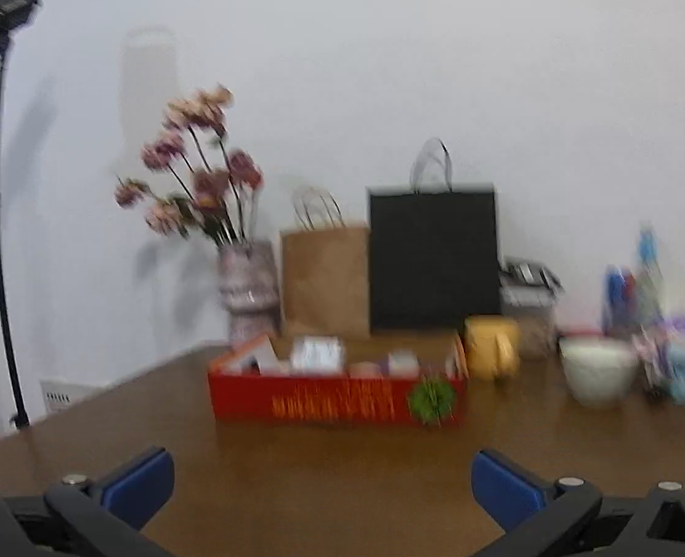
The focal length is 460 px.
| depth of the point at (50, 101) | 124.5 centimetres. |
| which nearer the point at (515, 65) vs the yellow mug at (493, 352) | The yellow mug at (493, 352). |
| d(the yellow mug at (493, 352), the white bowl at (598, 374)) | 19.9 centimetres. |
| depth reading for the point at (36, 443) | 49.6 centimetres. |
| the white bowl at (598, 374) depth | 54.9 centimetres. |
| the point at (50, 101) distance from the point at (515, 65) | 140.4 centimetres. |
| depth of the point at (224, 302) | 98.9 centimetres. |
